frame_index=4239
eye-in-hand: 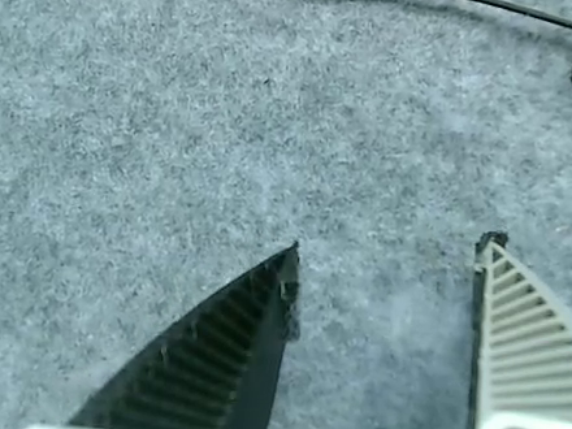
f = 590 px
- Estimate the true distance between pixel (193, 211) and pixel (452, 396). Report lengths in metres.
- 0.080 meters
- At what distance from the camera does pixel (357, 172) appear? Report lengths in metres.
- 0.142 meters
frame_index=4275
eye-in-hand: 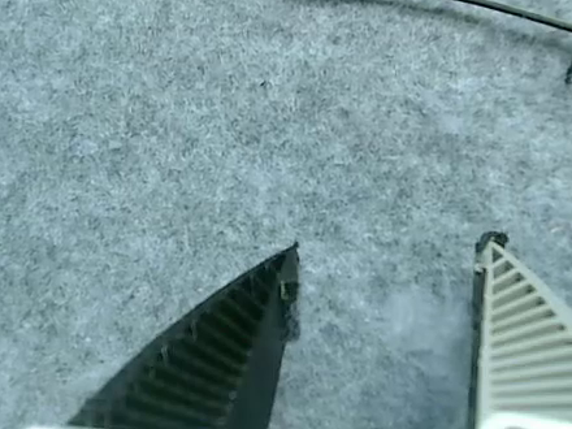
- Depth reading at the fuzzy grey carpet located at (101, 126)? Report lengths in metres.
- 0.175 meters
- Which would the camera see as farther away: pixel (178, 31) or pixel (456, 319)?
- pixel (178, 31)
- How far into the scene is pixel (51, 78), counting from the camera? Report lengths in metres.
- 0.185 meters
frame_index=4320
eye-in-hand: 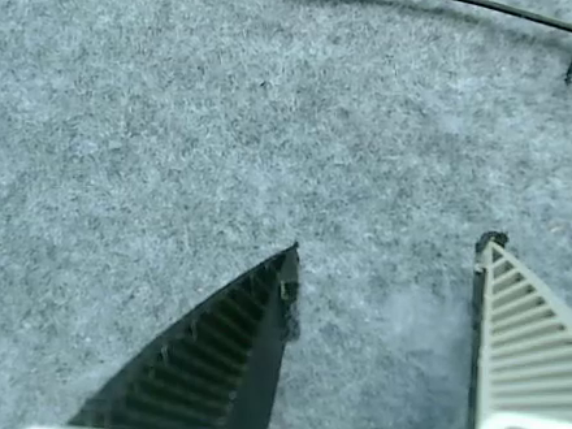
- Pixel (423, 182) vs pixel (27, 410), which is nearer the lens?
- pixel (423, 182)
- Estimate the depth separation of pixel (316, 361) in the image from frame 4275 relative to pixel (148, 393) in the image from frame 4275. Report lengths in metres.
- 0.050 meters
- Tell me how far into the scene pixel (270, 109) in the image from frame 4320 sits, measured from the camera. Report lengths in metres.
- 0.153 meters
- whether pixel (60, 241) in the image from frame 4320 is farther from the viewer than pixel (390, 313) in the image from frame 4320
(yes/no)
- yes
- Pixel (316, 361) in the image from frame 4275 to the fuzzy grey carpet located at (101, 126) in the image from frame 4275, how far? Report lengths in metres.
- 0.092 meters
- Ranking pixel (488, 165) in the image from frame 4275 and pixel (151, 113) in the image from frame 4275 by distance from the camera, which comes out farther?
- pixel (151, 113) in the image from frame 4275
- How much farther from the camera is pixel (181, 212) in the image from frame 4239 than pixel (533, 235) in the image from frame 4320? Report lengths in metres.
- 0.037 meters
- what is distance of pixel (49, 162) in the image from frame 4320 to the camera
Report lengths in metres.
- 0.182 meters
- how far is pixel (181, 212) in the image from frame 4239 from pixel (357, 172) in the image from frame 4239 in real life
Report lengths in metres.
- 0.051 meters
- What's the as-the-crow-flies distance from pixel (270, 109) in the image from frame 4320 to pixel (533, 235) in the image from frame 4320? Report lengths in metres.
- 0.072 meters
